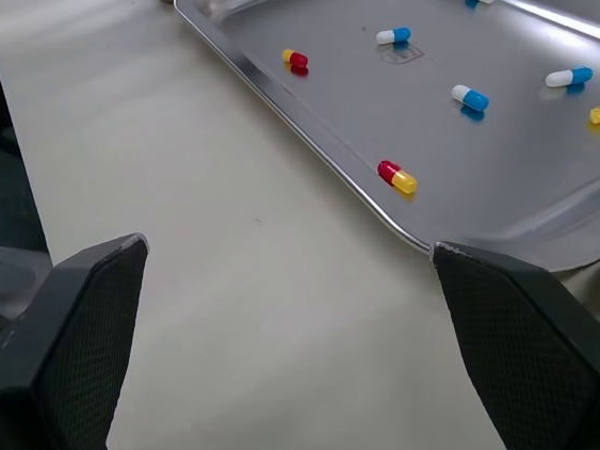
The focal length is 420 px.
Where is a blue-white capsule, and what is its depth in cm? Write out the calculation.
Location: (398, 34)
Opposite edges: (376, 38), (411, 32)
Size in pixels = sqrt((411 - 376)^2 + (38 - 32)^2) = 36 px
Real size: about 2.1 cm
Distance = focal length * real size / size in pixels = 420 * 2.1 / 36 = 24.5 cm
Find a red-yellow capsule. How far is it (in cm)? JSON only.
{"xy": [297, 60], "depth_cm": 25.2}
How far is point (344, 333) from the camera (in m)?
0.143
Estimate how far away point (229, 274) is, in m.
0.168
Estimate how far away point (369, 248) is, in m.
0.165
